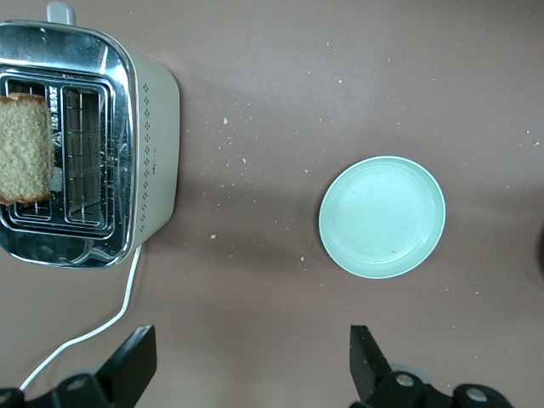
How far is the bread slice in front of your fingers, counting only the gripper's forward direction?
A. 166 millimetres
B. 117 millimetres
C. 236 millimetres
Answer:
A.
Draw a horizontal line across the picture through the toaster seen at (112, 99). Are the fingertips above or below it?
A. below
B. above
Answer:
A.
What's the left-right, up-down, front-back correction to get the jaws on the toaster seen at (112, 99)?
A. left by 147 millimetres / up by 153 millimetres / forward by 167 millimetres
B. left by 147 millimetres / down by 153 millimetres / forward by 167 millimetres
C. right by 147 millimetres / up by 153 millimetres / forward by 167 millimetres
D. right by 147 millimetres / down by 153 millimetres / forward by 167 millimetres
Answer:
A.
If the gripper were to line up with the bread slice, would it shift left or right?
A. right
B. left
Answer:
B.
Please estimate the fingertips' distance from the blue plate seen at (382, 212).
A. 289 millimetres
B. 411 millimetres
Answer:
B.
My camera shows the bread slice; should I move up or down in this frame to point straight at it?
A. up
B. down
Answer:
A.
